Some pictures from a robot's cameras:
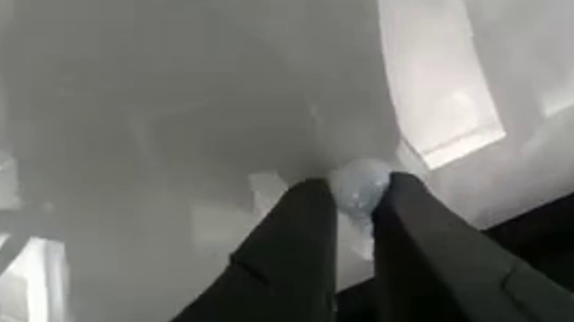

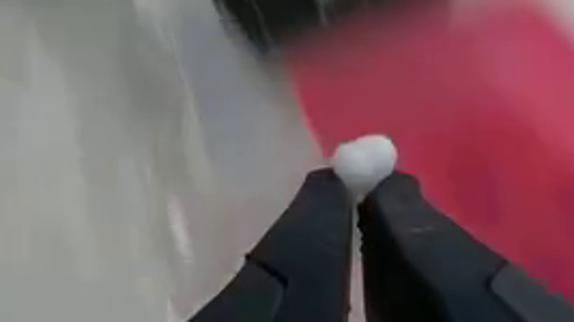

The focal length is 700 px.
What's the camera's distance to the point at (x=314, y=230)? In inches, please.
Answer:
3.3 inches
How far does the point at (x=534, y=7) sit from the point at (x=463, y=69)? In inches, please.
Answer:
2.0 inches
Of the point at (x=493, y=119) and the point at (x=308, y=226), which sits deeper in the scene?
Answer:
the point at (x=493, y=119)
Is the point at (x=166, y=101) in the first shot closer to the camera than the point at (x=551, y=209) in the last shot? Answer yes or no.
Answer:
yes
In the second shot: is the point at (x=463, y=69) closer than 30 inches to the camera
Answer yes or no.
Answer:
yes
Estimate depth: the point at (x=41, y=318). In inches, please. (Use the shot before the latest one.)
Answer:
4.9 inches
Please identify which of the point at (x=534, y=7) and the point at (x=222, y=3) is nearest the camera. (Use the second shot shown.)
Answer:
the point at (x=534, y=7)
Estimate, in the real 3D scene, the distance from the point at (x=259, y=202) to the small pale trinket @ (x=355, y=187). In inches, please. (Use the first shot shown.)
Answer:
0.6 inches
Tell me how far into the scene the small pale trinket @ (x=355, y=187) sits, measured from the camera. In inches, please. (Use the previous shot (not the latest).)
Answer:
4.1 inches
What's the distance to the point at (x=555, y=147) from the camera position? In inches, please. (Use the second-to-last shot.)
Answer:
4.5 inches
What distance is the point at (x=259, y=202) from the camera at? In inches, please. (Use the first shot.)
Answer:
4.2 inches
